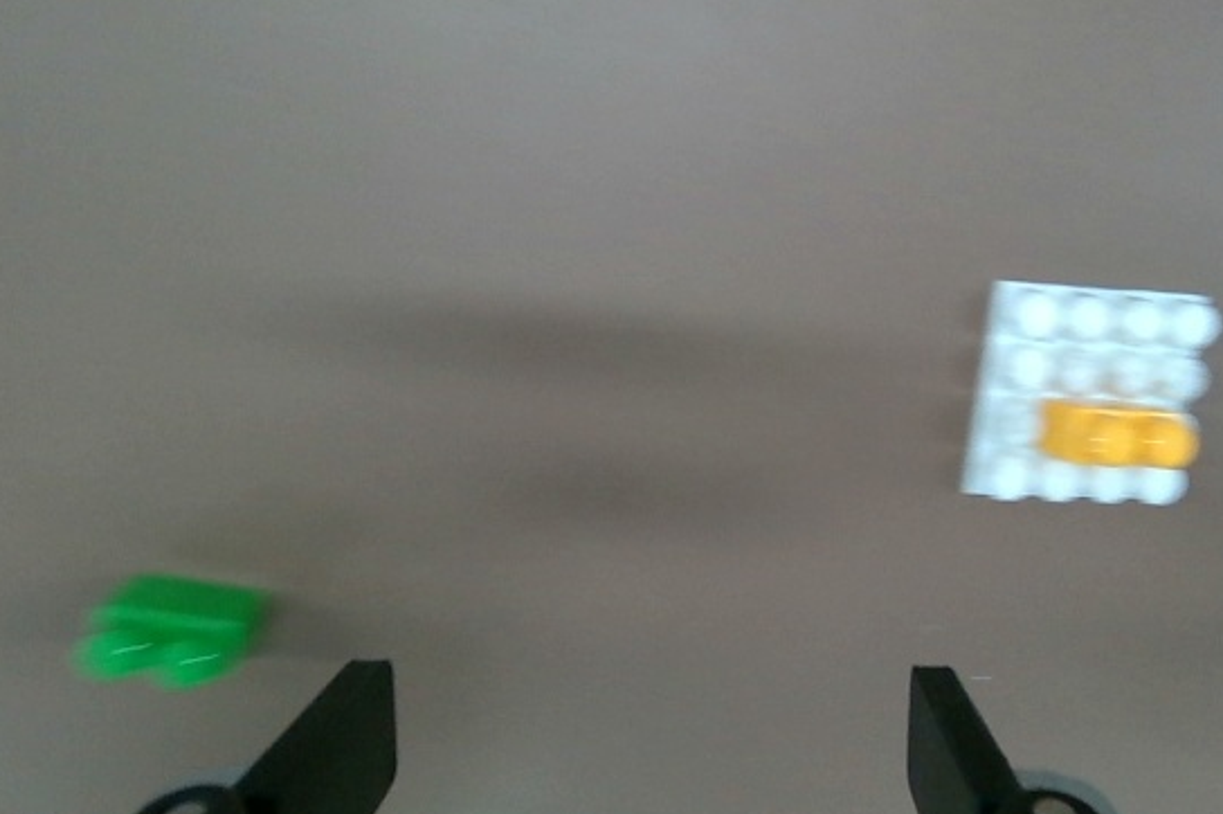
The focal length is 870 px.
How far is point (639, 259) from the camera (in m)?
0.461
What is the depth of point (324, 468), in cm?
46.4
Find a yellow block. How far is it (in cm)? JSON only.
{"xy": [1104, 435], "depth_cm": 48.7}
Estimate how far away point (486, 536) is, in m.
0.485
